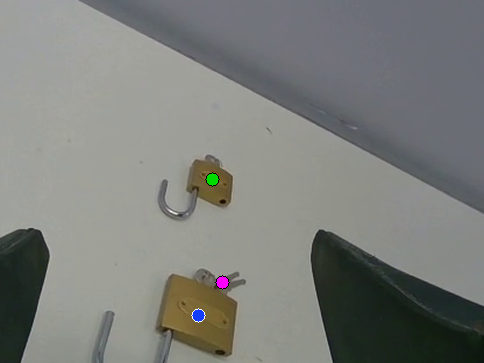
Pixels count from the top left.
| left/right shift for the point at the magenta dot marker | Right: 3.3 centimeters |
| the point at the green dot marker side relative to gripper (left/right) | Right |
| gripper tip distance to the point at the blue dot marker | 24.6 centimeters |
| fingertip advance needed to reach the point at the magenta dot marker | 12.0 centimeters |
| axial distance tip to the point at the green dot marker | 23.1 centimeters |
